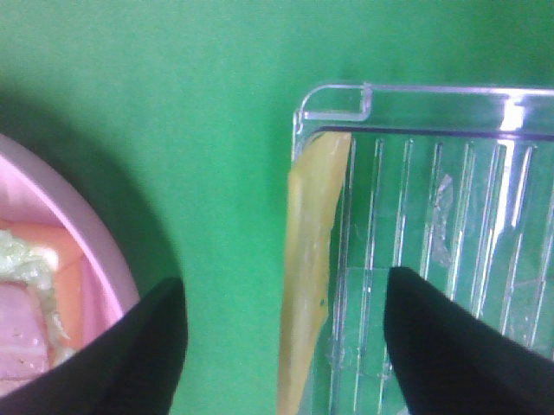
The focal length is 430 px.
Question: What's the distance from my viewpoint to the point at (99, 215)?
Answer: It's 20.1 cm away.

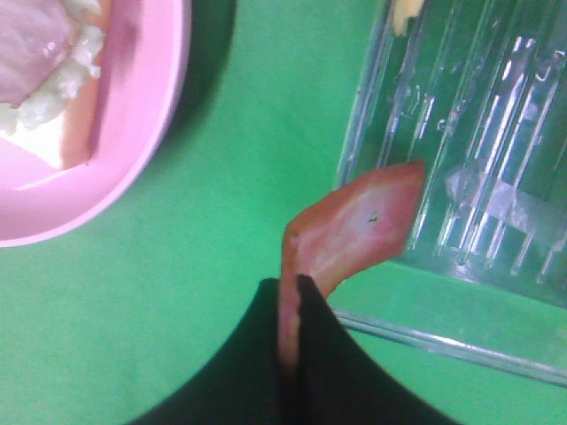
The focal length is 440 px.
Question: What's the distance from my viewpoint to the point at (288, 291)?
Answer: It's 10.7 cm away.

